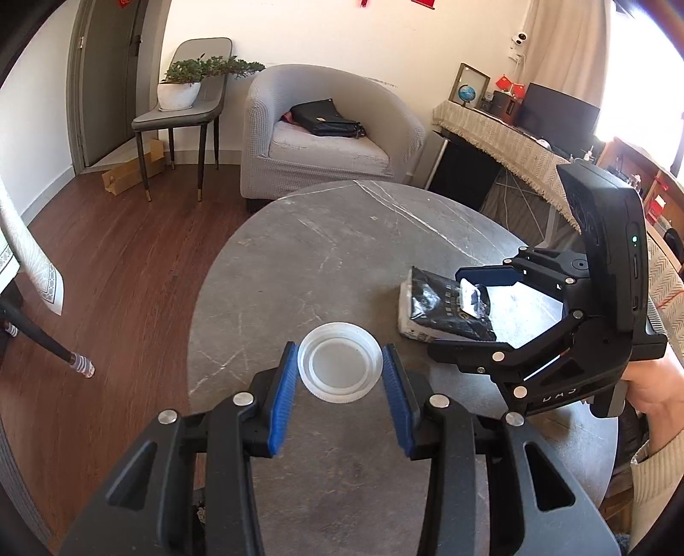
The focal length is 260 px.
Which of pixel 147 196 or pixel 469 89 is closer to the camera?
pixel 147 196

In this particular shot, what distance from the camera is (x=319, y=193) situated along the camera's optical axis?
11.25 inches

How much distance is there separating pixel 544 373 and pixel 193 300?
2.811 feet

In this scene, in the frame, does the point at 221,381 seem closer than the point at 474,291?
Yes

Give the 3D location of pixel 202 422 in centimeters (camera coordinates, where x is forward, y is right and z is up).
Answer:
(6.9, -4.5, -4.5)

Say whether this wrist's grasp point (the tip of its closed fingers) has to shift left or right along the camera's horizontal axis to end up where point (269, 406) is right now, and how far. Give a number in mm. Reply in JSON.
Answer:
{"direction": "left", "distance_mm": 22}

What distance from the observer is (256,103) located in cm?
69.7

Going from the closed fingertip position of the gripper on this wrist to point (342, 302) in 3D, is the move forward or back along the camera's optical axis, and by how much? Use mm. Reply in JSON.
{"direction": "forward", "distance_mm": 54}

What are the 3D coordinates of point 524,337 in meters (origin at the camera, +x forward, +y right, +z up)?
(0.204, 0.178, -0.052)

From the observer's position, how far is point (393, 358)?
0.108 m

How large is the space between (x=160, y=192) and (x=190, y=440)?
4.846ft

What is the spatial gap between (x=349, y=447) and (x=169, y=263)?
3.111 ft

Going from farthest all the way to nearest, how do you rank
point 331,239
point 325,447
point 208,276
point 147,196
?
point 147,196 > point 331,239 > point 208,276 > point 325,447

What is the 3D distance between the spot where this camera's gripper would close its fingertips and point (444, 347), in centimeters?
6.7

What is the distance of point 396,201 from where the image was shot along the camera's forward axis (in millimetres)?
321

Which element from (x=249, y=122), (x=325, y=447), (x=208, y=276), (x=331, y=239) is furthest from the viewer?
(x=249, y=122)

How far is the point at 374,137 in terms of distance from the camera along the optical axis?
3.545 feet

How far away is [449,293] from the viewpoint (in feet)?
0.598

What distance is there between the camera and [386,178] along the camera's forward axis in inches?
40.34

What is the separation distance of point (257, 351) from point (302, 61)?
5.102 ft

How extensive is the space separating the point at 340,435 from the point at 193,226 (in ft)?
3.612

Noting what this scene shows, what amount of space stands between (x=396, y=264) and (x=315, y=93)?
1317 mm

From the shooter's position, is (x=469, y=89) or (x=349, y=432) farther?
(x=469, y=89)

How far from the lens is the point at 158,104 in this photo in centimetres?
89.8

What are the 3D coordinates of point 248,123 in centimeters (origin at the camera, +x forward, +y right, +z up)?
(75.6, -32.0, 56.0)

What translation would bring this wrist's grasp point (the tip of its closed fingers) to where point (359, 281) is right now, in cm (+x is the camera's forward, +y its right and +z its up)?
(7.2, 1.6, 3.6)

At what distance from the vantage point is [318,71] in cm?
103.7
